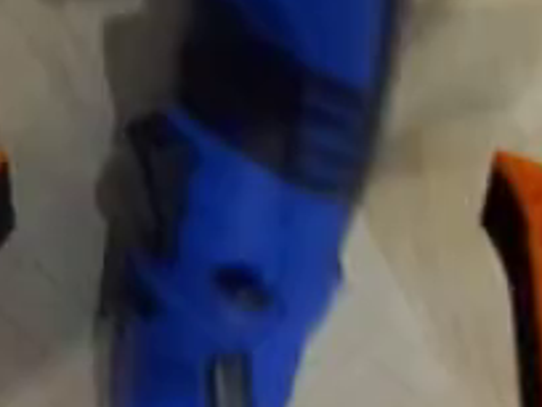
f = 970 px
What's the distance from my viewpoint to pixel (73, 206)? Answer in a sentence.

The estimated depth of pixel (73, 206) from the camera is 0.247 m.

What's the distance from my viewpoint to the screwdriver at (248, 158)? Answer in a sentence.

The estimated depth of the screwdriver at (248, 158) from the camera is 0.176 m.

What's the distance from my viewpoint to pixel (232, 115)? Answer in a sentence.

The estimated depth of pixel (232, 115) from the camera is 0.172 m.

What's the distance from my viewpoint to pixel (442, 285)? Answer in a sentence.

The estimated depth of pixel (442, 285) from the camera is 0.335 m.

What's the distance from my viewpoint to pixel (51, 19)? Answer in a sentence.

The estimated depth of pixel (51, 19) from the camera is 0.203 m.

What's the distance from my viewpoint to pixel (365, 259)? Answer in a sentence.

The estimated depth of pixel (365, 259) from the camera is 0.308 m.

